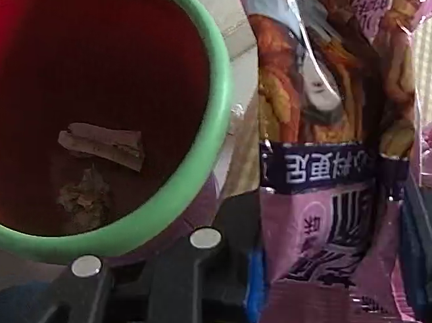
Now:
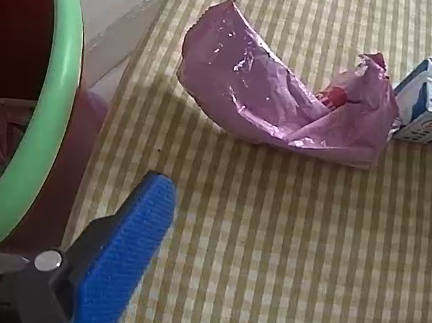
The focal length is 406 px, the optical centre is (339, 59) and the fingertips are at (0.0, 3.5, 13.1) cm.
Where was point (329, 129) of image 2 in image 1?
[427, 161]
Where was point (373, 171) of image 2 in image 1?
out of view
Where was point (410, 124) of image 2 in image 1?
out of view
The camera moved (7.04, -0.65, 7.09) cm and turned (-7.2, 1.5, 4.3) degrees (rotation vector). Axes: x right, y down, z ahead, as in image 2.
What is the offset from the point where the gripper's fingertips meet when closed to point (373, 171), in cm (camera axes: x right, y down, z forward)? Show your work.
Match in image 1: out of view, so can't triangulate
Estimated depth ≈ 25.4 cm
Right of the camera ≈ 2.2 cm
Down from the camera ≈ 7.3 cm
Offset = (right, down, depth) − fingertips = (2.2, 7.3, 25.4) − (0.0, 3.5, 13.1) = (2.2, 3.8, 12.3) cm
Would the fingertips close on that exact spot? no
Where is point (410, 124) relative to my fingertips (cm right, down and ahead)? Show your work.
Match in image 1: out of view, so can't triangulate
Estimated depth ≈ 24.7 cm
Right of the camera ≈ 4.4 cm
Down from the camera ≈ 4.1 cm
Offset = (right, down, depth) − fingertips = (4.4, 4.1, 24.7) − (0.0, 3.5, 13.1) = (4.4, 0.6, 11.6) cm
Would the fingertips close on that exact spot? no
